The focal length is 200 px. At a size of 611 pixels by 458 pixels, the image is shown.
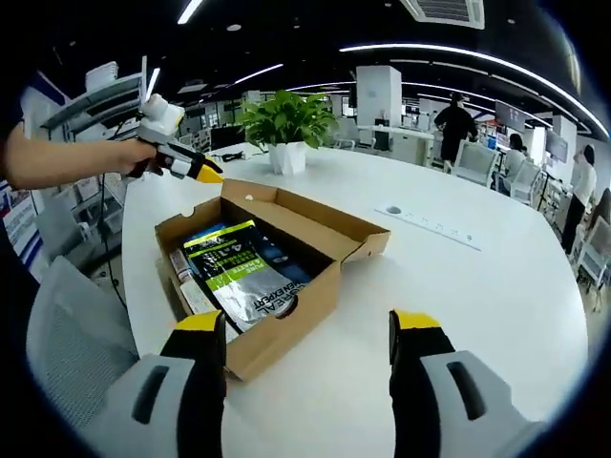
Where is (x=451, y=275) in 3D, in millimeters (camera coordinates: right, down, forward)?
(256, 87, 283)

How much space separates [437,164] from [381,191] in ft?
8.091

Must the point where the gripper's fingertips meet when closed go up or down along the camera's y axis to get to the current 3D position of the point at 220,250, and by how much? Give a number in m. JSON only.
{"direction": "up", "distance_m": 0.024}

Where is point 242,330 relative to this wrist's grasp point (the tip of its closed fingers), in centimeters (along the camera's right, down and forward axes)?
(-7.0, 3.9, 3.0)

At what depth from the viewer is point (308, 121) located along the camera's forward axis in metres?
0.665

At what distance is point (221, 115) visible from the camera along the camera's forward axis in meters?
5.844

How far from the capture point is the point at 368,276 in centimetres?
30.7

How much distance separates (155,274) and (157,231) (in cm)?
9.9

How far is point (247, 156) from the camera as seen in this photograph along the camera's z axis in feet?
3.718

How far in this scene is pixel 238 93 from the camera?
5.676m

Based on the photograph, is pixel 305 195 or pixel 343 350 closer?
pixel 343 350

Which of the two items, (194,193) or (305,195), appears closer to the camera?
(305,195)

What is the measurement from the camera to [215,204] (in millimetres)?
380

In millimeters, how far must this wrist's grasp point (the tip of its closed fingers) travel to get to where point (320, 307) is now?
97

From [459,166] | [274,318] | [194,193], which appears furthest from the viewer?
[459,166]

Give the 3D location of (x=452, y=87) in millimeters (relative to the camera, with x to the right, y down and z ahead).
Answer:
(4390, -4212, 3761)

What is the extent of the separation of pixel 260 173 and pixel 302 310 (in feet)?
2.355

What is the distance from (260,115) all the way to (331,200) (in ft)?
1.370

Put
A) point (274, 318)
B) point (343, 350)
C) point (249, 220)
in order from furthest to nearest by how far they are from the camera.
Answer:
point (249, 220) → point (343, 350) → point (274, 318)

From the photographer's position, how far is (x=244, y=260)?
9.32 inches

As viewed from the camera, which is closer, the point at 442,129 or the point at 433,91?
the point at 442,129

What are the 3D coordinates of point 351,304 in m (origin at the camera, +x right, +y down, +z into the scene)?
(0.063, 0.111, 0.263)

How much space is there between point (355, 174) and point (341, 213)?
418 millimetres

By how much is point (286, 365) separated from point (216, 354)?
15.8cm

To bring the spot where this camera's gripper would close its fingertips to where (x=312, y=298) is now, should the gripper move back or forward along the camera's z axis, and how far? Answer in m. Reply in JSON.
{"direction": "forward", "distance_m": 0.066}

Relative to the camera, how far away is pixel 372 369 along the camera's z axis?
0.178 meters

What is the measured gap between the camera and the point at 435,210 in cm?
48.0
